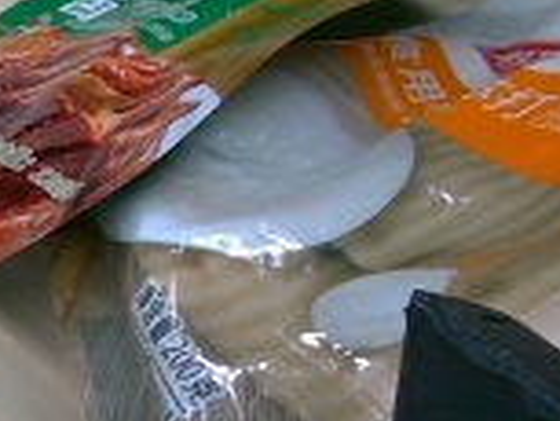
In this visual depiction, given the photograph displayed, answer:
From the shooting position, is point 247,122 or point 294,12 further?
point 294,12

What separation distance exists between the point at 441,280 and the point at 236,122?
0.249ft

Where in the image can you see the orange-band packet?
(269, 338)

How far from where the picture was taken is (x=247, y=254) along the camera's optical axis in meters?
0.169

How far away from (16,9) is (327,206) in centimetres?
17.8

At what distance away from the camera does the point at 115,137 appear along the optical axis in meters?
0.202

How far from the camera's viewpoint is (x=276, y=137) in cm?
21.7

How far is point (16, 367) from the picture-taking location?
19.6cm

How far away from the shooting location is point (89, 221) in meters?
0.191

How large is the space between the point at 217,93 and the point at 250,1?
0.262ft

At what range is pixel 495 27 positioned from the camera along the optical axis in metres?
0.295

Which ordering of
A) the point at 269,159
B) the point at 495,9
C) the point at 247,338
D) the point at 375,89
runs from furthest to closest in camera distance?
the point at 495,9, the point at 375,89, the point at 269,159, the point at 247,338

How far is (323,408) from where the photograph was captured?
14.3 centimetres

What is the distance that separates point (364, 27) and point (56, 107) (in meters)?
0.126

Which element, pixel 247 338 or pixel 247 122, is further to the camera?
pixel 247 122

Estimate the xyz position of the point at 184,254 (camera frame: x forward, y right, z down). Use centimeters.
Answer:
(16.8, -2.0, 0.9)

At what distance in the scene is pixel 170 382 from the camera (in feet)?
0.481

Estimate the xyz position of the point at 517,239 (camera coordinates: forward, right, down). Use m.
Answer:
(0.170, 0.045, 0.006)
